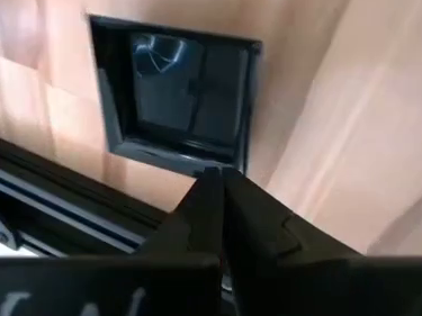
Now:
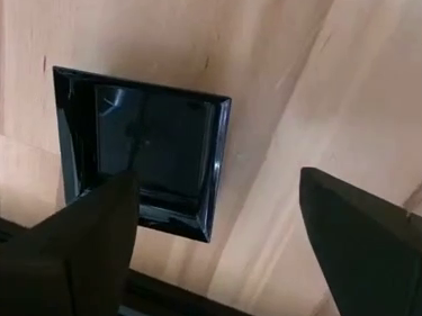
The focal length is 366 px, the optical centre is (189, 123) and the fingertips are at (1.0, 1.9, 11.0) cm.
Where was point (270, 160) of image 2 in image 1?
[309, 108]
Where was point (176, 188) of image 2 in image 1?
[219, 138]
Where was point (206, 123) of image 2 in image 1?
[240, 69]
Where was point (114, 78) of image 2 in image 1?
[149, 25]
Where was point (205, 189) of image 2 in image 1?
[240, 137]
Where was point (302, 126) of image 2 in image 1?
[344, 72]
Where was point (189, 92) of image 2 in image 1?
[222, 37]
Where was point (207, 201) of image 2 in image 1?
[242, 150]
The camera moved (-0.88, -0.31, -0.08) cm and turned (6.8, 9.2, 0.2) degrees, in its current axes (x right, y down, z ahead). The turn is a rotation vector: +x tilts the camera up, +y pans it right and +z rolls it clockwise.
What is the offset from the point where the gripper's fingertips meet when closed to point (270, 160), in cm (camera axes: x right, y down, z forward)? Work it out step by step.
Match in image 1: (309, 108)
Lens distortion: small
Without the rotation = (309, 108) rotated by (-6.8, -9.2, -0.2) degrees = (247, 151)
Parallax in x = 247 - 270 = -23 px
Pixels from centre = 247 - 189 = 58 px
Depth = (focal length * move right - pixels from centre * move ahead) / parallax = (366 * (-0.88) - 58 * (-0.08)) / (-23) = (-322.08 - (-4.64)) / (-23) = -317.44 / (-23) = 13.8 cm
Right of the camera = (x - centre x) * depth / focal length = (270 - 189) * 13.8 / 366 = 3.1 cm
Down from the camera = (y - centre y) * depth / focal length = (160 - 123) * 13.8 / 366 = 1.4 cm
From the fingertips = (right, down, depth) - fingertips = (3.1, 1.4, 13.8) - (1.0, 1.9, 11.0) = (2.1, -0.5, 2.8) cm
If I closed now, would that point be between the fingertips? no
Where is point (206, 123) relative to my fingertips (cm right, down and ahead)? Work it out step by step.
Match in image 1: (240, 69)
Lens distortion: small
Without the rotation = (240, 69) rotated by (-6.8, -9.2, -0.2) degrees = (181, 113)
Parallax in x = 181 - 206 = -25 px
Pixels from centre = 181 - 189 = -8 px
Depth = (focal length * move right - pixels from centre * move ahead) / parallax = (366 * (-0.88) - (-8) * (-0.08)) / (-25) = (-322.08 - 0.64) / (-25) = -322.72 / (-25) = 12.9 cm
Right of the camera = (x - centre x) * depth / focal length = (206 - 189) * 12.9 / 366 = 0.6 cm
Down from the camera = (y - centre y) * depth / focal length = (123 - 123) * 12.9 / 366 = 0.0 cm
From the fingertips = (right, down, depth) - fingertips = (0.6, 0.0, 12.9) - (1.0, 1.9, 11.0) = (-0.4, -1.9, 1.9) cm
If I closed now, would that point be between the fingertips? no
